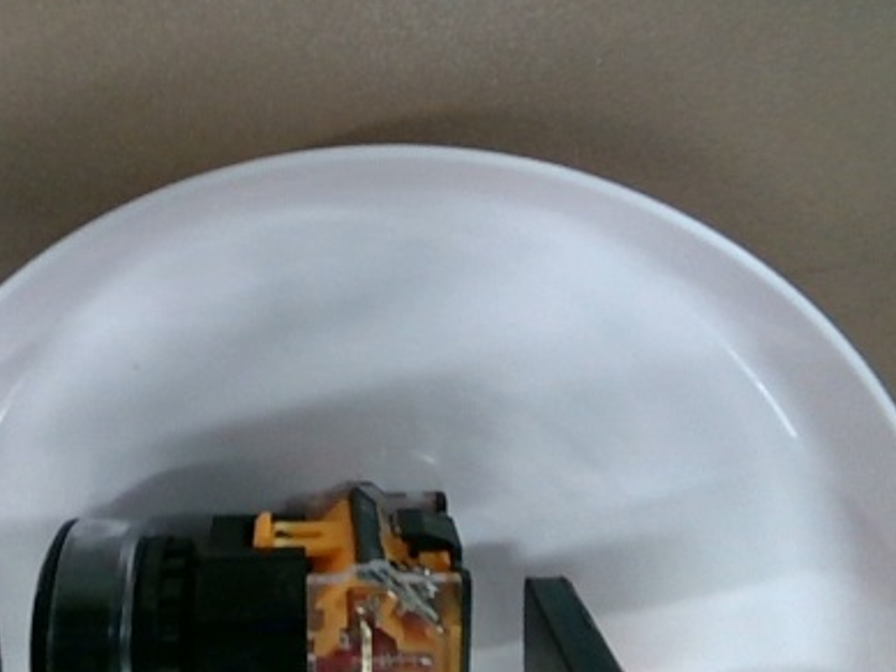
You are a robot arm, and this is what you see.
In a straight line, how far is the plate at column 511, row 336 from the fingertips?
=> approx. 0.066 m
